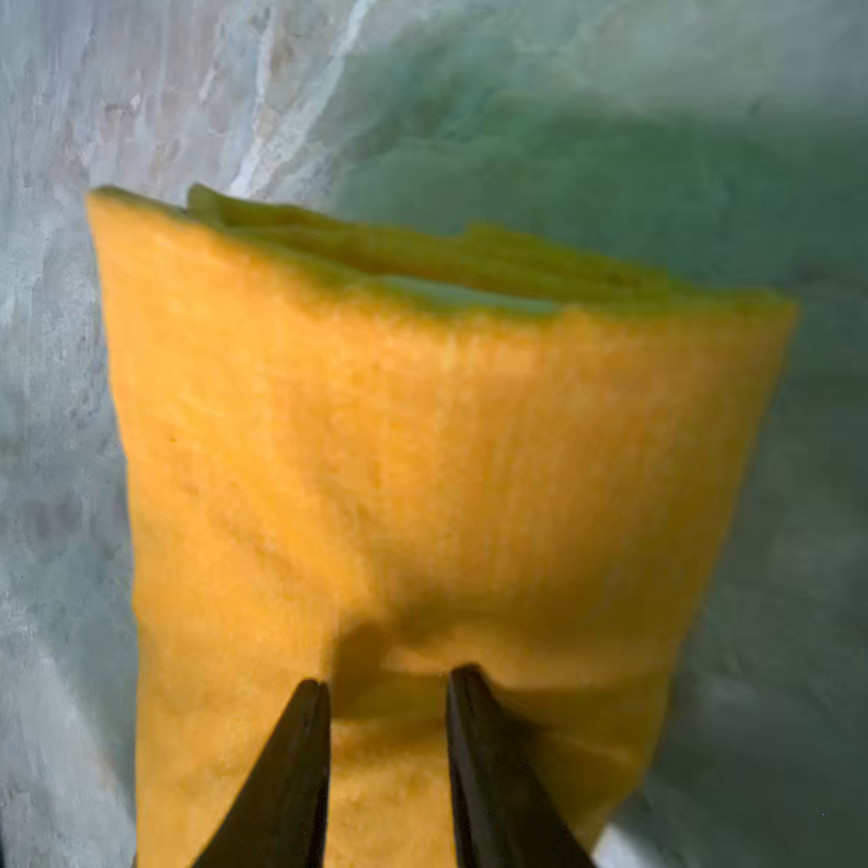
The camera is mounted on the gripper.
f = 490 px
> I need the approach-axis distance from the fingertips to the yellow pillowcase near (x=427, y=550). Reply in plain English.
The forward distance from the fingertips along the gripper's axis to the yellow pillowcase near (x=427, y=550) is 7 mm.
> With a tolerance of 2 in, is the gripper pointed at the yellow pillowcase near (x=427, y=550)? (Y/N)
Y.
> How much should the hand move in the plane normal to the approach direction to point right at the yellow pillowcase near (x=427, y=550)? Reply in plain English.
Aligning the claw with the yellow pillowcase near (x=427, y=550) in gripper coordinates takes 10 mm to the right and 31 mm up.
